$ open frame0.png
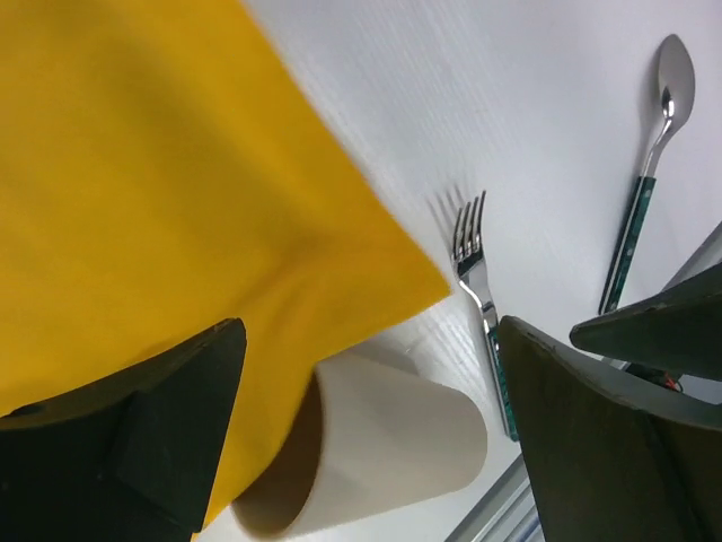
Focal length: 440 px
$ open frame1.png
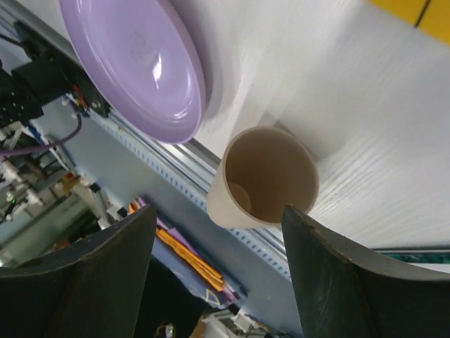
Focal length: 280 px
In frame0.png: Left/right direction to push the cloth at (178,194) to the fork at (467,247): right.
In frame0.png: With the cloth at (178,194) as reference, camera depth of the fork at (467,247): farther.
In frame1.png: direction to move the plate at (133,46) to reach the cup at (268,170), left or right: right
